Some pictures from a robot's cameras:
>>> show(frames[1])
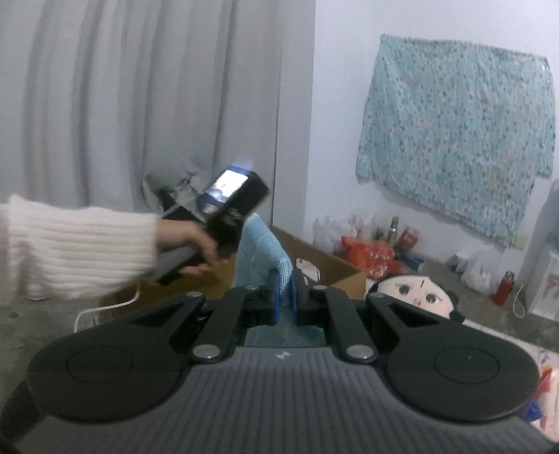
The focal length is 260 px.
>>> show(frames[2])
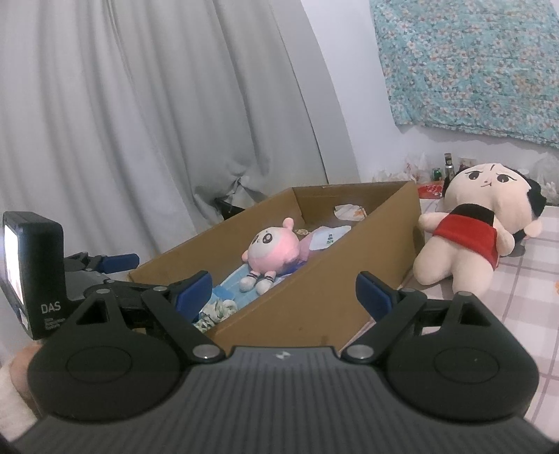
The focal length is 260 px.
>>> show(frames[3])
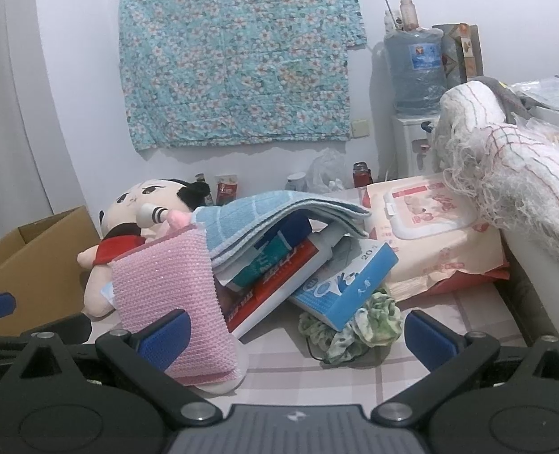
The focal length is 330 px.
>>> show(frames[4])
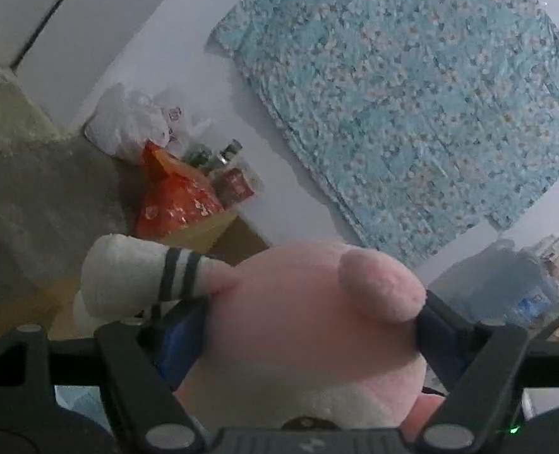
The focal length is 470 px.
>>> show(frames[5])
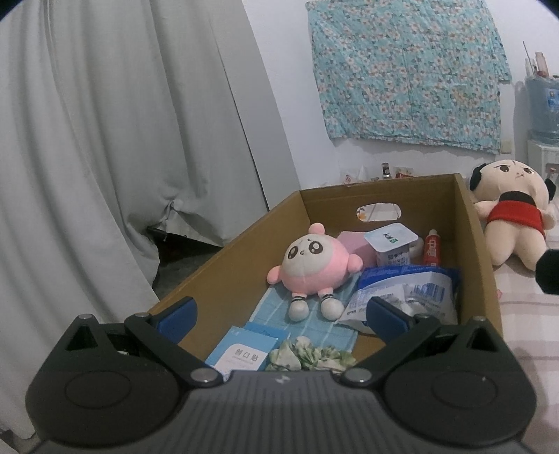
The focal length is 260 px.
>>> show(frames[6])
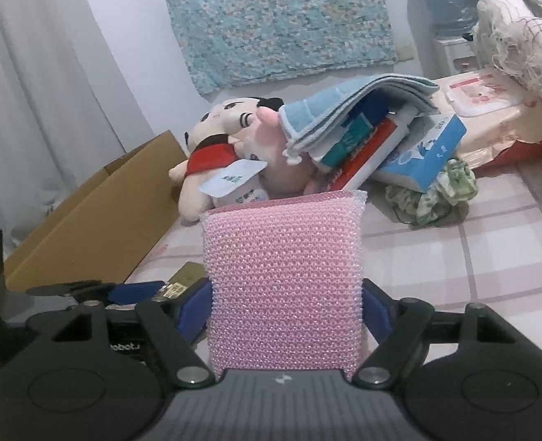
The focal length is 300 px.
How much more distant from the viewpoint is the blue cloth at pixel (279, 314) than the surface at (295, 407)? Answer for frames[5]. 22cm
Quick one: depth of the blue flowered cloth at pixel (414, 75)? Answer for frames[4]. 172cm
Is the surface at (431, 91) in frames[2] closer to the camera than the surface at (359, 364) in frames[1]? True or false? False
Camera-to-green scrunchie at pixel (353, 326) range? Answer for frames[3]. 21cm
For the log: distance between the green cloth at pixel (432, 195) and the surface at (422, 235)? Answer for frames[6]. 3cm
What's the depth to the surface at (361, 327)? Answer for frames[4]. 12cm
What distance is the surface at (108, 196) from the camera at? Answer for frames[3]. 154cm
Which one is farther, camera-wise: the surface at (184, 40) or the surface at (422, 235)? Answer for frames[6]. The surface at (184, 40)
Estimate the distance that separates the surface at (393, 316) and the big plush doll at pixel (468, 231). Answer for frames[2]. 14cm
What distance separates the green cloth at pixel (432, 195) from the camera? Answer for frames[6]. 21cm
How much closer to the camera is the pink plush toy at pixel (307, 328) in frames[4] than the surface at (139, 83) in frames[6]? 126cm
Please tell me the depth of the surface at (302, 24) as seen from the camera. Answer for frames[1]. 134cm
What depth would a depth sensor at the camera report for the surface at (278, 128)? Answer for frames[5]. 138cm
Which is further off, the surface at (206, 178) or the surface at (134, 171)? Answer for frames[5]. The surface at (206, 178)
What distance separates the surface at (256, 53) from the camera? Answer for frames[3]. 151cm
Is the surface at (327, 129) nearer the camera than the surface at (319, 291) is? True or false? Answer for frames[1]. False
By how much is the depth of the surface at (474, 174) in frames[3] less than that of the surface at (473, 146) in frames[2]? 101cm
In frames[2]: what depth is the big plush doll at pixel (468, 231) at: 15cm
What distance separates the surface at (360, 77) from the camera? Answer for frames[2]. 139cm
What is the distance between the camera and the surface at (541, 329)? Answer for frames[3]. 16cm
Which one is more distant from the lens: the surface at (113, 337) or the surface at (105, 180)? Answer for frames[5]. The surface at (105, 180)
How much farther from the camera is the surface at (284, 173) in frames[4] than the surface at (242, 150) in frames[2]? 37cm
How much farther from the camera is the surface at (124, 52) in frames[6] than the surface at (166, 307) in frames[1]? 122cm
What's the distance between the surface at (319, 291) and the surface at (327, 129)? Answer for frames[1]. 150cm
